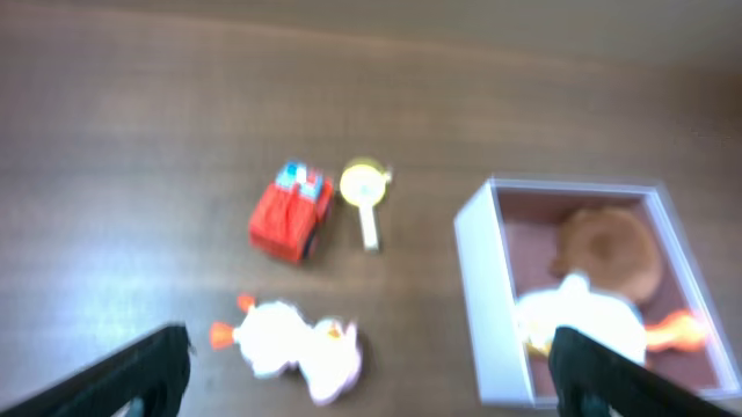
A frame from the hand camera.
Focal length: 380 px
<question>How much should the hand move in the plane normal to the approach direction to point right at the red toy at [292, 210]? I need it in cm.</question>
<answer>It's 7.1cm to the left and 7.7cm down in the gripper's frame.</answer>
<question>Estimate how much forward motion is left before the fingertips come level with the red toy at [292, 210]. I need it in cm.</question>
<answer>Approximately 23.1cm.</answer>
